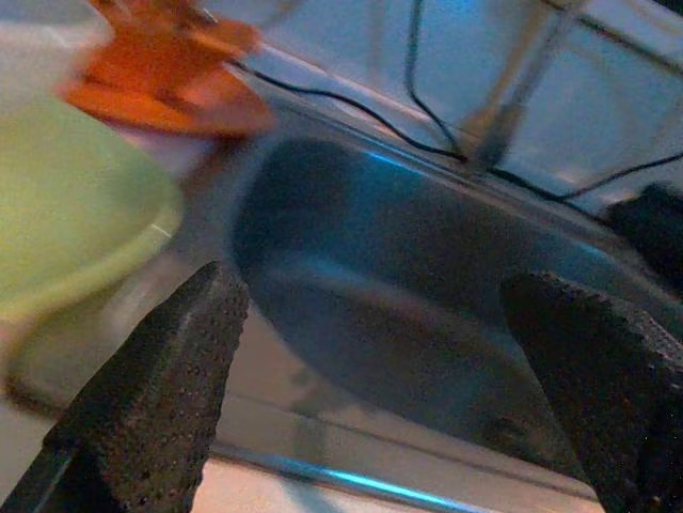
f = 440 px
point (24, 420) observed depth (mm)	113
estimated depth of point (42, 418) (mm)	114
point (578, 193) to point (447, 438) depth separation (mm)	417
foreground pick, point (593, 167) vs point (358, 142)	point (358, 142)
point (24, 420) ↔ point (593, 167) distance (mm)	640
